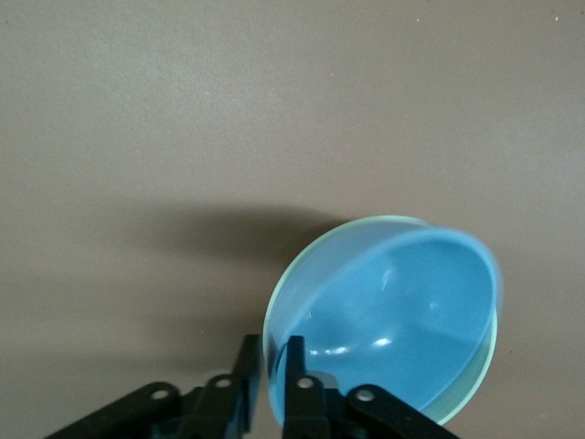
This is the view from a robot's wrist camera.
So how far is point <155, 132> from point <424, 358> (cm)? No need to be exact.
20 centimetres.
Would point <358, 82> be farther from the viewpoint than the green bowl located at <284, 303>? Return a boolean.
True
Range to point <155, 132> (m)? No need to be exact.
0.21 metres.
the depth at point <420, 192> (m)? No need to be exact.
0.24 metres.
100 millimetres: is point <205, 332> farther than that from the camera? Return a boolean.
True
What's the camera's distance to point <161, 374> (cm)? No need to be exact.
24 centimetres.
